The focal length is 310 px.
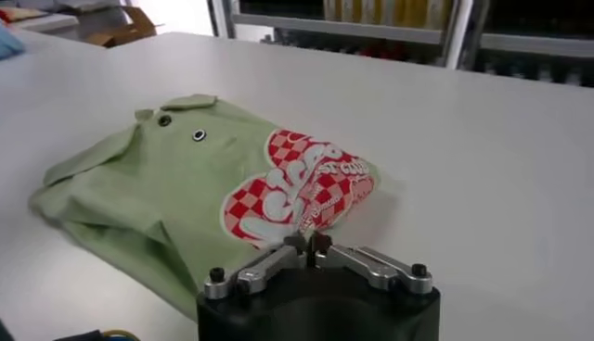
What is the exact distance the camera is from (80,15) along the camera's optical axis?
8.260 ft

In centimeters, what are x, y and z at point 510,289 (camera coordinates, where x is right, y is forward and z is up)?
(14.1, 20.4, -7.7)

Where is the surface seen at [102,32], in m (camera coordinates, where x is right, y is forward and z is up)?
(-1.665, 2.564, 1.190)

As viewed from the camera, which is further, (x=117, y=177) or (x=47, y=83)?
(x=47, y=83)

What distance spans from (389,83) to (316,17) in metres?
0.802

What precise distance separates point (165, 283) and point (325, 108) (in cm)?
29.4

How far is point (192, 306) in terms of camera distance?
203 millimetres

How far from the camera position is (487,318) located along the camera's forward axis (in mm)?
191

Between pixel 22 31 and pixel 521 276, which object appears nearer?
pixel 521 276

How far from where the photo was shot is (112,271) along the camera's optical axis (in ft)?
0.755

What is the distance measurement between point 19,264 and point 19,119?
332mm

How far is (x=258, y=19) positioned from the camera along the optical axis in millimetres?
1267

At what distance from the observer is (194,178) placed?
11.30 inches

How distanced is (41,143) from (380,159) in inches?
16.64

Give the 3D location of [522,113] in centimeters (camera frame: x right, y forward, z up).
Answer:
(27.7, 37.9, 7.6)

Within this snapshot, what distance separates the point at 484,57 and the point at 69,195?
1.213 meters

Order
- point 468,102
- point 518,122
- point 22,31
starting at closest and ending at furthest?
1. point 518,122
2. point 468,102
3. point 22,31

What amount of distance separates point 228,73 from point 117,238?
1.263 ft

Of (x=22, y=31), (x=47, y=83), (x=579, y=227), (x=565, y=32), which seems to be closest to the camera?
(x=579, y=227)

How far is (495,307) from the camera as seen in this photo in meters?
0.196

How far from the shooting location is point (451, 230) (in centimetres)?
24.6

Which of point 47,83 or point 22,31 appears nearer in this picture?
point 47,83

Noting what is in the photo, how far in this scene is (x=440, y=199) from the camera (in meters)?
0.274
